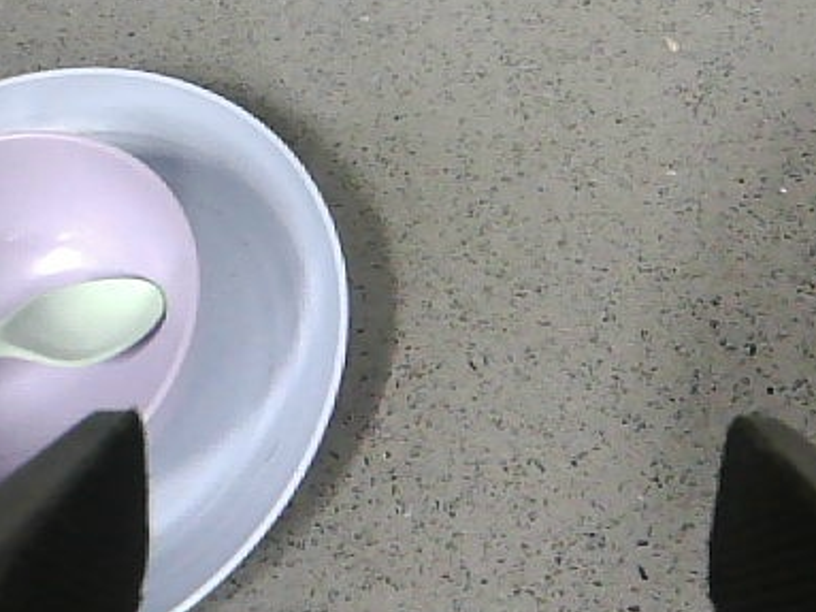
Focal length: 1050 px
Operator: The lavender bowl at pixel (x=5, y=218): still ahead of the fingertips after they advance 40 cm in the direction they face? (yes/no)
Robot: no
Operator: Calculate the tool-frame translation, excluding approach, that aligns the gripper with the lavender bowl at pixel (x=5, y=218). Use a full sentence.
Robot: To line the gripper up with the lavender bowl at pixel (x=5, y=218) in its own frame, it should move 156 mm to the left and 66 mm down.
